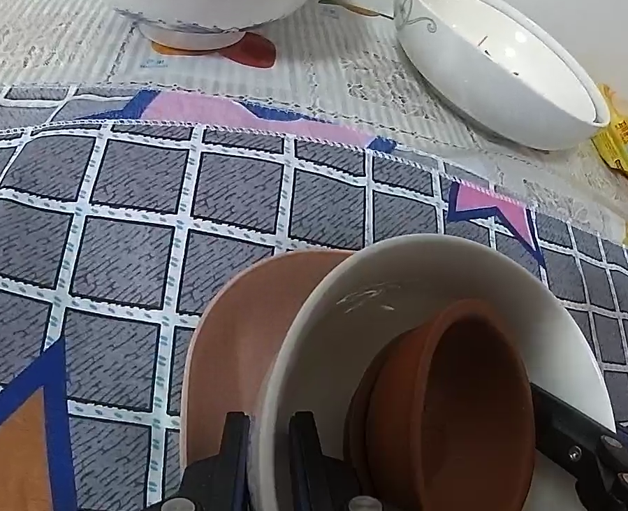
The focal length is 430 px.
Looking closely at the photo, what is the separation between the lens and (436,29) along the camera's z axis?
0.789ft

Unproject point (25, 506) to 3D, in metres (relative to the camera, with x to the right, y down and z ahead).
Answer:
(-0.090, 0.076, 0.095)

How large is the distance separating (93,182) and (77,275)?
0.139 ft

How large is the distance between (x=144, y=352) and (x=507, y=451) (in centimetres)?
13.0

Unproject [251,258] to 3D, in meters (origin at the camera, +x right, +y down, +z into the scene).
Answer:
(-0.026, 0.001, 0.177)

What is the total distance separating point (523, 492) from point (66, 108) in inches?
9.98

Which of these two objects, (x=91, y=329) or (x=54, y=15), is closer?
(x=91, y=329)

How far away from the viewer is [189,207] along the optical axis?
0.562 feet

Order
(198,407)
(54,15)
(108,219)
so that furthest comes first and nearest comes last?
1. (54,15)
2. (108,219)
3. (198,407)

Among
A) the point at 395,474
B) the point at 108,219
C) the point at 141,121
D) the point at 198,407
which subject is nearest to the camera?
the point at 395,474

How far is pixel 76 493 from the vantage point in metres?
0.107

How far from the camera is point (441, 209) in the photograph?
0.224 meters

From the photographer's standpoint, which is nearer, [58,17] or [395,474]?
[395,474]

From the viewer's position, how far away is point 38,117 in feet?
0.585

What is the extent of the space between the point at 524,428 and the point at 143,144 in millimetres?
187

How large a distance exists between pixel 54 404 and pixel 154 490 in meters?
0.045

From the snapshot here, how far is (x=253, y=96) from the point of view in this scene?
9.40 inches

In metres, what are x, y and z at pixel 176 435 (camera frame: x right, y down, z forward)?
(-0.047, 0.062, 0.134)

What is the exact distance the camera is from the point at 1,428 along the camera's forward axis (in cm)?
10.4

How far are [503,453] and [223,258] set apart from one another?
12.7 cm

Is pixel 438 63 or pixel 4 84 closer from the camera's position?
pixel 4 84

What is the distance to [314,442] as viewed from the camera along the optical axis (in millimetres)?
90

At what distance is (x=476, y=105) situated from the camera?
0.264m
